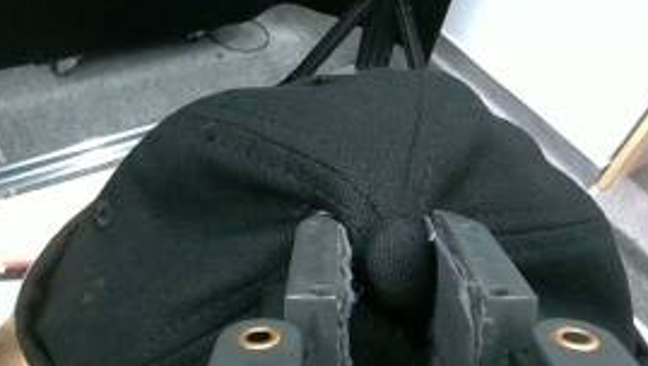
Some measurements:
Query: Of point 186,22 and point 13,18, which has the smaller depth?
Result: point 13,18
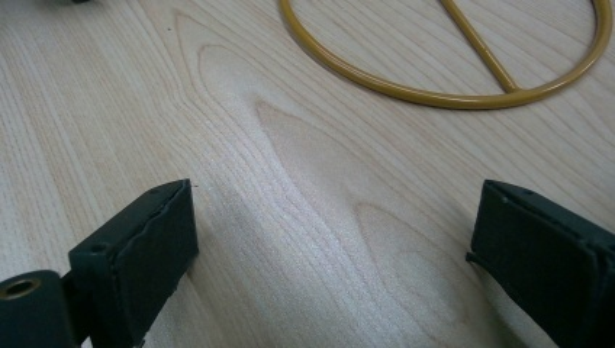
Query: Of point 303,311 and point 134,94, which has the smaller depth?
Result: point 303,311
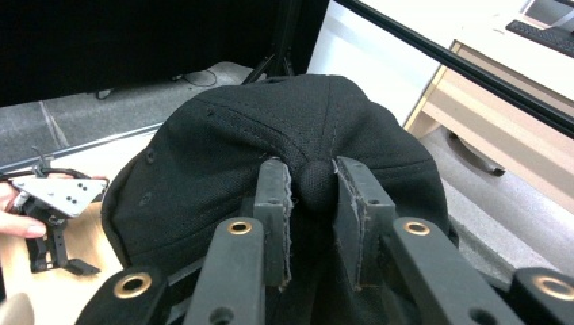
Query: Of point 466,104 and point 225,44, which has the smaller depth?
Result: point 466,104
